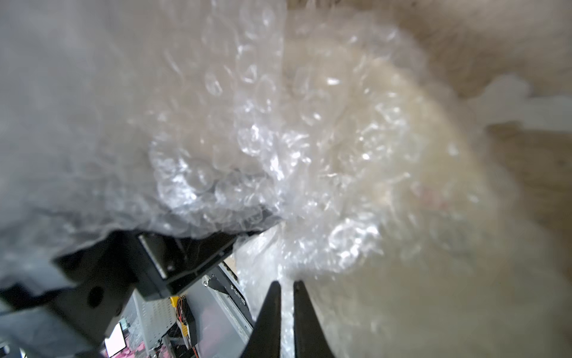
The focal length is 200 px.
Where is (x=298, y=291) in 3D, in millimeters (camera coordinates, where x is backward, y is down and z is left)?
(-83, 44, -6)

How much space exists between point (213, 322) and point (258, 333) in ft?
1.282

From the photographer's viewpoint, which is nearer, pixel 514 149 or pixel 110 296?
pixel 514 149

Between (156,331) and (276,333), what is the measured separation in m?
0.861

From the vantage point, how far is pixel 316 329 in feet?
0.216

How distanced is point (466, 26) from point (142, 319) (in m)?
0.892

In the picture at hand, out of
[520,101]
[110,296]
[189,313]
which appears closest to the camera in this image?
[520,101]

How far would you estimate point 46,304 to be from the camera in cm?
6.5

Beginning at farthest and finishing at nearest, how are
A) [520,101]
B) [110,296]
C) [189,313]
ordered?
1. [189,313]
2. [110,296]
3. [520,101]

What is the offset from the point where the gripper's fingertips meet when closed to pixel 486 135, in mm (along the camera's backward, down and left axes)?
(37, -62, -58)

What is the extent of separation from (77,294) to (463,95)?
144mm

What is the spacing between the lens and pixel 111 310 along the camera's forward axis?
8.7 cm

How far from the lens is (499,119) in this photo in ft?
0.180

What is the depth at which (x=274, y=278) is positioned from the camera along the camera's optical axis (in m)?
0.111

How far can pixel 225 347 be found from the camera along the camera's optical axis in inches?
13.95

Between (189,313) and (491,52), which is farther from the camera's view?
(189,313)

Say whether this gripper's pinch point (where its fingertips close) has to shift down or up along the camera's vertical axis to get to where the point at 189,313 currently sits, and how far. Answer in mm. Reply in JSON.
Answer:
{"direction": "down", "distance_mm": 286}

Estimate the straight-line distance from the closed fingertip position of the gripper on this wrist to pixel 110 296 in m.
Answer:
0.076

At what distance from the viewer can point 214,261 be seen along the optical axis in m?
0.114

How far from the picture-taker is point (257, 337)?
0.063 meters

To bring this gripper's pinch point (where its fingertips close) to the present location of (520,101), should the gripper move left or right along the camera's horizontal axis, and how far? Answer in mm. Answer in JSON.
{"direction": "right", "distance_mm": 61}

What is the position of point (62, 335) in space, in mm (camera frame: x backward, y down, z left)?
(-72, 53, 80)

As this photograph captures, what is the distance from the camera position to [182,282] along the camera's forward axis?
10.7 centimetres

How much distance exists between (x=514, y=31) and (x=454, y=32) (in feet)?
0.041

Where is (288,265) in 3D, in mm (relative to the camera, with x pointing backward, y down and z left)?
(-104, 42, -2)

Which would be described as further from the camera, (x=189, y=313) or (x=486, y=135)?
(x=189, y=313)
